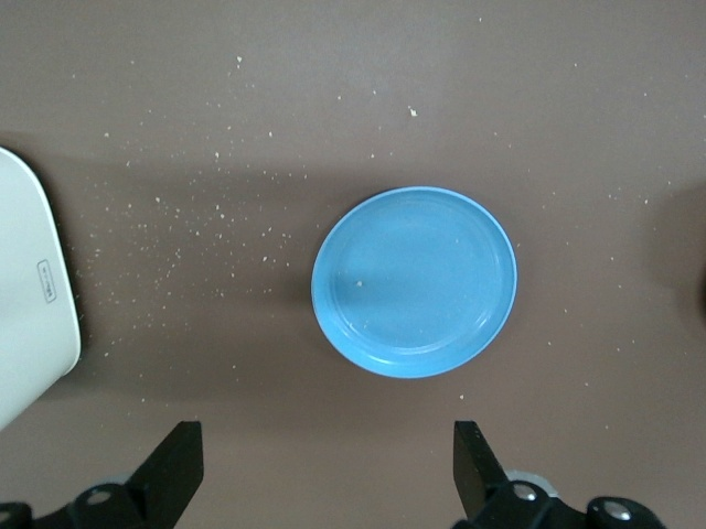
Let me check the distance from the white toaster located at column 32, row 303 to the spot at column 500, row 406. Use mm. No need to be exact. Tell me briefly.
Straight line: 477 mm.
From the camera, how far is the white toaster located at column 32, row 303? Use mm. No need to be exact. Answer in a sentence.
I'd estimate 350 mm.
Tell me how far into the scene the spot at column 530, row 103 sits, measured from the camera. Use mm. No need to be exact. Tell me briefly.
Depth: 383 mm.
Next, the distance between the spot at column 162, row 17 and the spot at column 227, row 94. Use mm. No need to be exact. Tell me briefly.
roughly 75 mm
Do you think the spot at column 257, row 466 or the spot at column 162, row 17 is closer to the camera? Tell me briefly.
The spot at column 162, row 17.
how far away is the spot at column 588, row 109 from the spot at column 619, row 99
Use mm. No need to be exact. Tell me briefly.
Somewhere around 29 mm.
